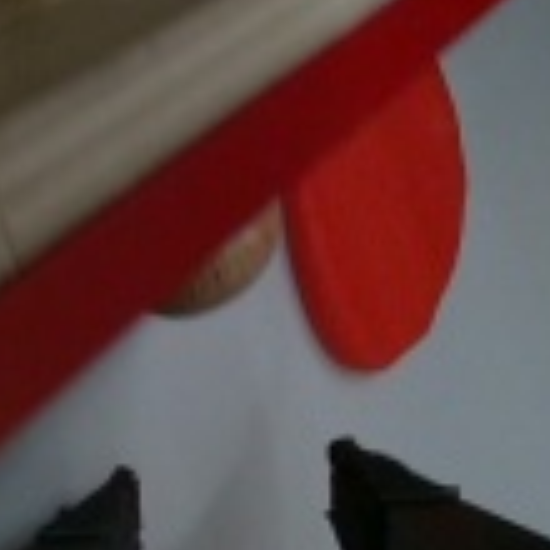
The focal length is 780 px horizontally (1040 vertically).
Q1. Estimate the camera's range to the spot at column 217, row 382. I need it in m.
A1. around 0.193 m

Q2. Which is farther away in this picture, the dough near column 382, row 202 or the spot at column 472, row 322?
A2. the spot at column 472, row 322

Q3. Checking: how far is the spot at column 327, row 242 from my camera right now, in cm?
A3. around 21.4 cm

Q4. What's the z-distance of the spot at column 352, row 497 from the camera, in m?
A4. around 0.131 m

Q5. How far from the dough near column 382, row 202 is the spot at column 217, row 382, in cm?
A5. around 7.0 cm

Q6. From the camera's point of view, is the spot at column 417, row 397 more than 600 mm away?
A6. no

